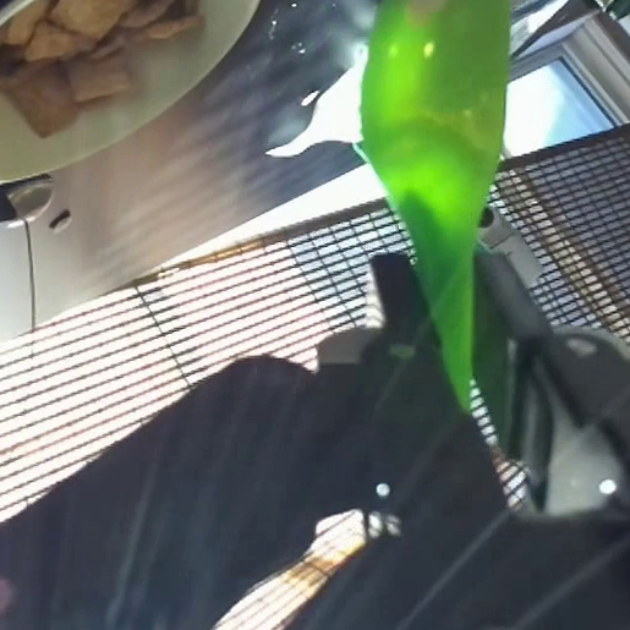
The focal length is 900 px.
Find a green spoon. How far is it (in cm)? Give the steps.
Pixel: (437, 71)
Edge pixels: (363, 150), (497, 164)
Size in the image = √((497 - 363)² + (164 - 150)²) = 135 px
Real size ≈ 2.5 cm
Depth = focal length × real size / size in the image = 900 × 2.5 / 135 = 16.7 cm
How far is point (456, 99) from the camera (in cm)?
15.2
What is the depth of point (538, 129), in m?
2.06
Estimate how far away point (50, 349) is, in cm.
115.5
